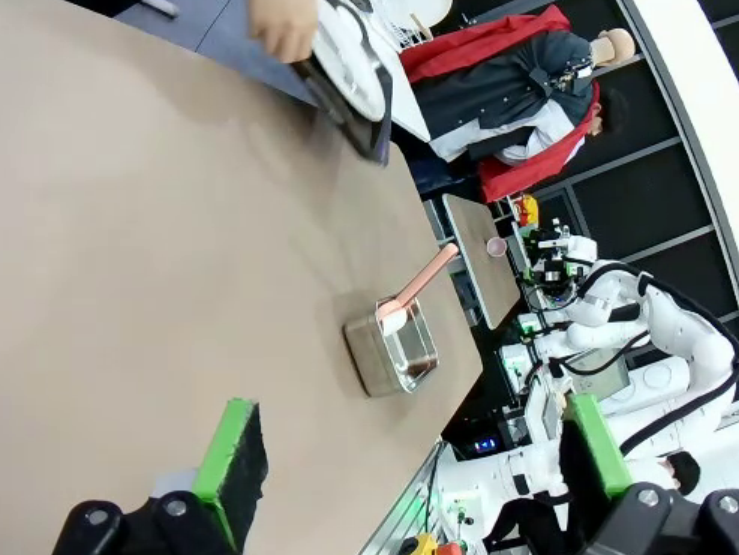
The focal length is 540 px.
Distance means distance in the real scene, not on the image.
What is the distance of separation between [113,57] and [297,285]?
1.075 ft

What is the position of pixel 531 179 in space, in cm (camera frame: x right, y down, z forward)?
(64.0, -38.9, 207.1)

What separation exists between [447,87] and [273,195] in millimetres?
1518

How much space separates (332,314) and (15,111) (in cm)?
44.7

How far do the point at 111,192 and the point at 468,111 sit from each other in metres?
1.775

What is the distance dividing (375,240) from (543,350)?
1498 millimetres

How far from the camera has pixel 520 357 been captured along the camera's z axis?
7.336ft

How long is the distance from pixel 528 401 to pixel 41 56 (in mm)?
2286

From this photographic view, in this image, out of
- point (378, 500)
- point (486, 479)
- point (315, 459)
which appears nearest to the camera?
point (315, 459)

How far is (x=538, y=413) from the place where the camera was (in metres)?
2.372

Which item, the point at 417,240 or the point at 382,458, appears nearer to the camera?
the point at 382,458

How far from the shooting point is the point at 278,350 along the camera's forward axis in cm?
55.3

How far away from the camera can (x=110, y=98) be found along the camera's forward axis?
1.429ft

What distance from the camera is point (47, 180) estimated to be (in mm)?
350

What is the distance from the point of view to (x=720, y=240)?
409.3 centimetres

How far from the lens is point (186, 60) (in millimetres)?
568

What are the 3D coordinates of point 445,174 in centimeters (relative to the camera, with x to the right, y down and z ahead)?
(31.7, -42.9, 223.3)

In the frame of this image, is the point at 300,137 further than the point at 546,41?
No

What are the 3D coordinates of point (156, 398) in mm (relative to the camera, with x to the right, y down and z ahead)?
(-162, 92, 386)

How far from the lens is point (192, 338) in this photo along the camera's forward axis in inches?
17.51

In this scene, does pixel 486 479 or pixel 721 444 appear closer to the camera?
pixel 486 479

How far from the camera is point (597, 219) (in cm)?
453.4

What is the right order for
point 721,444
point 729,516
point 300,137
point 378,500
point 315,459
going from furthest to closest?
point 721,444 > point 300,137 > point 378,500 > point 315,459 > point 729,516
